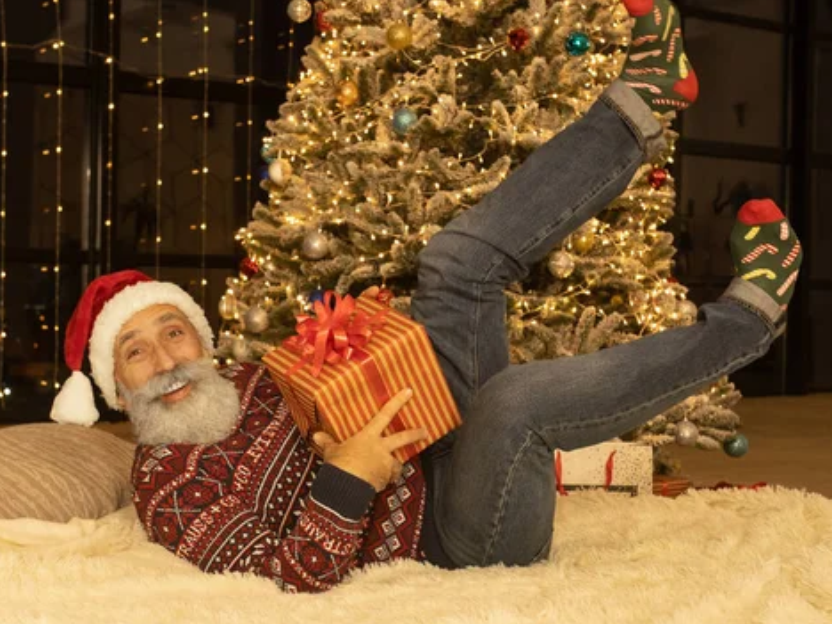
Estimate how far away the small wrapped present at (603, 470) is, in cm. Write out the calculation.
Endpoints: (555, 467), (653, 467)
Real size ≈ 27.9 cm
Size in the image = 653 - 555 = 98 px
Focal length ≈ 1210 px
Distance = focal length * real size / size in the image = 1210 * 27.9 / 98 = 344.5 cm
